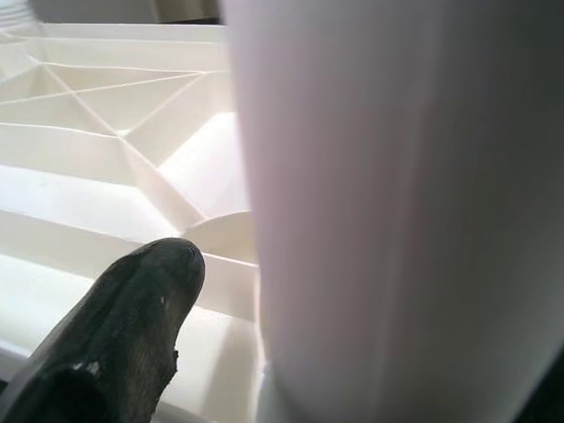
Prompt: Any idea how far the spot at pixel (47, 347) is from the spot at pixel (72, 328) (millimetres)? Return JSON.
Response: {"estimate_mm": 4}

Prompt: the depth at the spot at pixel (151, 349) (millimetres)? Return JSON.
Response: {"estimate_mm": 67}

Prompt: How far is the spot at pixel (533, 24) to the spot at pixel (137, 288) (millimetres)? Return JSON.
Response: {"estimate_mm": 67}

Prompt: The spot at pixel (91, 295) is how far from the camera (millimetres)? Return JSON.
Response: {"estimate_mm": 68}

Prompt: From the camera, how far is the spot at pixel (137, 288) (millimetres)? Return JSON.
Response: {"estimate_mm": 70}

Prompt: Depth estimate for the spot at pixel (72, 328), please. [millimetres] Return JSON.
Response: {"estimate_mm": 61}

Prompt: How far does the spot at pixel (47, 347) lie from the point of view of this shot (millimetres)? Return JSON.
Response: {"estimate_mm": 59}

